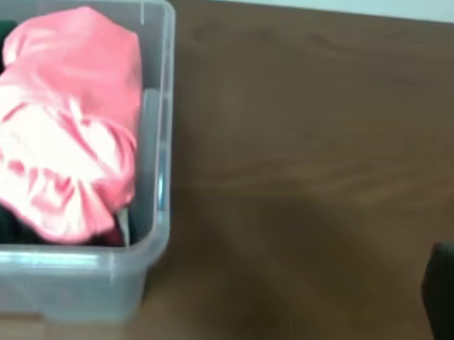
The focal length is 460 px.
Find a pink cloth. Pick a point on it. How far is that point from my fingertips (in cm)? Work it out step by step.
Where the fingertips would meet: at (196, 277), depth ≈ 9.5 cm
Pink cloth: at (50, 144), depth ≈ 30.0 cm
Forward = object depth - fingertip depth = 30.0 - 9.5 = 20.5 cm
Right of the fingertips ≈ -9.6 cm
Down from the fingertips ≈ -1.2 cm
Distance = sqrt(forward^2 + right^2 + down^2) = sqrt(20.5^2 + (-9.6)^2 + (-1.2)^2) = 22.7 cm
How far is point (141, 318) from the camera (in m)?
0.36
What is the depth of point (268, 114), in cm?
53.7
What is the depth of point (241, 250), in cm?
41.2
